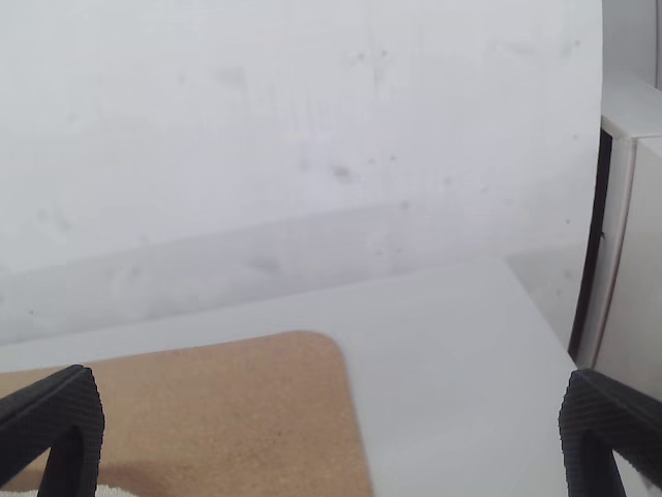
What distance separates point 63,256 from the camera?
28.08 inches

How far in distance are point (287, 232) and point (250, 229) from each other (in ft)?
0.163

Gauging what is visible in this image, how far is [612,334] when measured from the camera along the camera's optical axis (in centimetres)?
98.9

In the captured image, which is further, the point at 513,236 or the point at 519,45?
the point at 513,236

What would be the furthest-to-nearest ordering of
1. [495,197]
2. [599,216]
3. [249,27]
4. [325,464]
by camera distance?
[599,216], [495,197], [249,27], [325,464]

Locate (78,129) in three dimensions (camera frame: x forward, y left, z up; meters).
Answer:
(0.617, 0.320, 0.162)

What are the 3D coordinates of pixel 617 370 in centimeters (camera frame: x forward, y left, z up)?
(98.6, -55.2, -21.6)

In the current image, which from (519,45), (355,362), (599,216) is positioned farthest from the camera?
(599,216)

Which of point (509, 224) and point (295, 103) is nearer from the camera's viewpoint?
point (295, 103)

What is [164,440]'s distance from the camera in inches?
16.01

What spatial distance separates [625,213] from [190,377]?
752mm

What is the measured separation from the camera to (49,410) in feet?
0.254

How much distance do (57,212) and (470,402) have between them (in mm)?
567

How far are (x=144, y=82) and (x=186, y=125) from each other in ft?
0.259

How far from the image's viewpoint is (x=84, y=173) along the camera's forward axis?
651mm

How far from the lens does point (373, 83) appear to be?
2.165 feet

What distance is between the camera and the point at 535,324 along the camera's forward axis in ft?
1.565

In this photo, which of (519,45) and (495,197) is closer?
(519,45)

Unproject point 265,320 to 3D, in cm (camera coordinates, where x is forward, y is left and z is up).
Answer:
(52.6, 6.8, -5.5)

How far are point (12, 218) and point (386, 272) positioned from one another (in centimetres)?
55.3

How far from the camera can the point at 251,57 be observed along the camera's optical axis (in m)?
0.612

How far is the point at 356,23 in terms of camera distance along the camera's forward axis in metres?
0.607

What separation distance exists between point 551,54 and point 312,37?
0.322 meters
